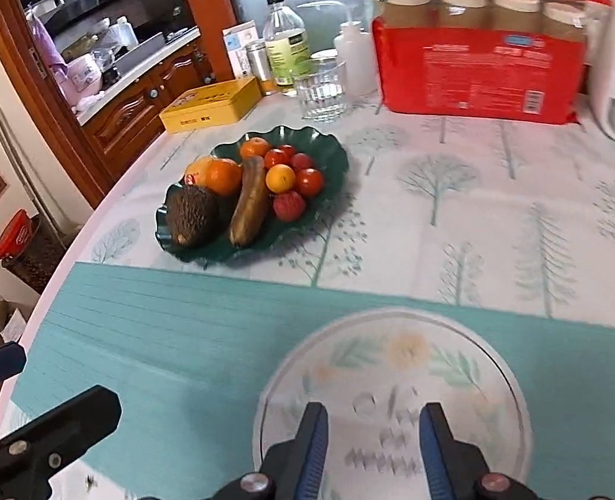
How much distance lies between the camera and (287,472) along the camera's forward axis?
0.254 ft

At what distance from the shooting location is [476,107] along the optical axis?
453 millimetres

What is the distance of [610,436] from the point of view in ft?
0.555

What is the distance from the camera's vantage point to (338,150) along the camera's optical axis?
1.409 feet

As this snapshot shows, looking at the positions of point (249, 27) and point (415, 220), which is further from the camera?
point (249, 27)

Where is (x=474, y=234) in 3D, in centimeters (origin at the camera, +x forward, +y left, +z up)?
(32.5, -15.8, 1.9)

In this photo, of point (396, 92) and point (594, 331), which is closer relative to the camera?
point (594, 331)

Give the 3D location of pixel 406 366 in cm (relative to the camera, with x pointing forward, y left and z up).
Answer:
(25.7, -7.4, -8.7)

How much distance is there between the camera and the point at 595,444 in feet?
0.560

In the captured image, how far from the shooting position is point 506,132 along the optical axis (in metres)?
0.430

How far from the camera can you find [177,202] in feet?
1.239

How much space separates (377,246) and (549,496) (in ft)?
0.857

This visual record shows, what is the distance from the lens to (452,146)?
0.429 metres

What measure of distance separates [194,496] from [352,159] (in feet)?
1.310

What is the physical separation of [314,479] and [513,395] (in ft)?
0.672

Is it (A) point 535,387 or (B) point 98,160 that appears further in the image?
(B) point 98,160

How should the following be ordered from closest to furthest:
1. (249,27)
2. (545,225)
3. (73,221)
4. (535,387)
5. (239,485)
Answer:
(239,485) → (535,387) → (545,225) → (249,27) → (73,221)

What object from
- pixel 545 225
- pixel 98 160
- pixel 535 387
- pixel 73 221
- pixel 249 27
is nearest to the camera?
pixel 535 387

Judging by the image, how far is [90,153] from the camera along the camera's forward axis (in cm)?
116.9

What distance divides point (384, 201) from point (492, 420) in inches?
9.72

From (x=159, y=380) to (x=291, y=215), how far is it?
20.7cm

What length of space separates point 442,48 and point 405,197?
0.214m

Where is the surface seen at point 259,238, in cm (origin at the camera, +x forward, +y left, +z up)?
(38.2, 5.1, 1.3)
